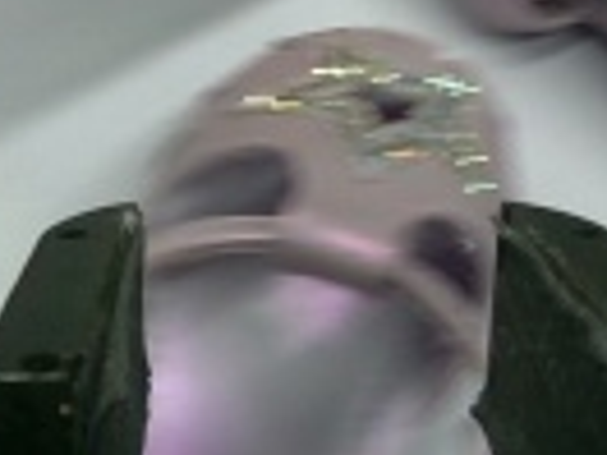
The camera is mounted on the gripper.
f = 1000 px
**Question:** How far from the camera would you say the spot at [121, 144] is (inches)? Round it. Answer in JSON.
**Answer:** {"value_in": 9}

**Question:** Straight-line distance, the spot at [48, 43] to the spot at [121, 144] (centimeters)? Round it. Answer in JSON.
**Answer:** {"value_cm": 4}

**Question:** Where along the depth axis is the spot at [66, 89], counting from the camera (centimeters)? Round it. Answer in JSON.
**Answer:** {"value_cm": 23}

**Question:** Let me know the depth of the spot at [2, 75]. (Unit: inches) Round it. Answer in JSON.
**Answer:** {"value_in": 9}

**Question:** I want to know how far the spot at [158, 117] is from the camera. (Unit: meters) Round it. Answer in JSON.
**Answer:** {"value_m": 0.24}

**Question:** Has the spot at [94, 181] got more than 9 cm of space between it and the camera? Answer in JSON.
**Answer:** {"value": true}

